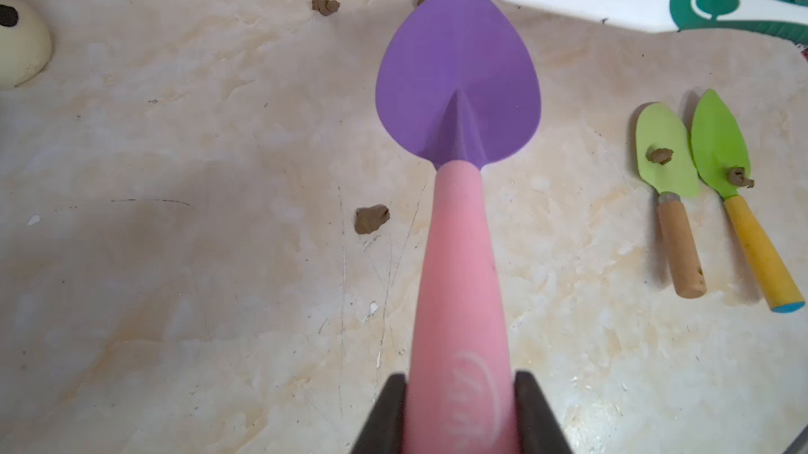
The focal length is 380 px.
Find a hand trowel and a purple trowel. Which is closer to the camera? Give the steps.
Hand trowel: pixel (664, 161), depth ≈ 37.0 cm
Purple trowel: pixel (457, 83), depth ≈ 15.5 cm
Compare the depths: 15.5 < 37.0
Closer: purple trowel
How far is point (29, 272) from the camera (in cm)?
23.6
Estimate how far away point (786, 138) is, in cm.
44.0
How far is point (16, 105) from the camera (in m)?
0.265
